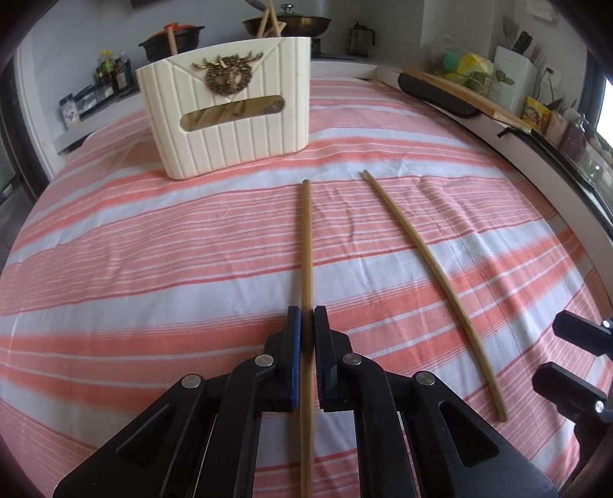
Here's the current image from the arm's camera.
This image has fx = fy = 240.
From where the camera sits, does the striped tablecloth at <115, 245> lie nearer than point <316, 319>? No
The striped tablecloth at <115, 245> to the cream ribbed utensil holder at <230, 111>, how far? 155 mm
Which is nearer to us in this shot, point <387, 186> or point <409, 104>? Point <387, 186>
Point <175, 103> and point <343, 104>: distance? 298 mm
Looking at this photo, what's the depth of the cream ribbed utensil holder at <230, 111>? 176 mm
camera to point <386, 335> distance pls 120 mm
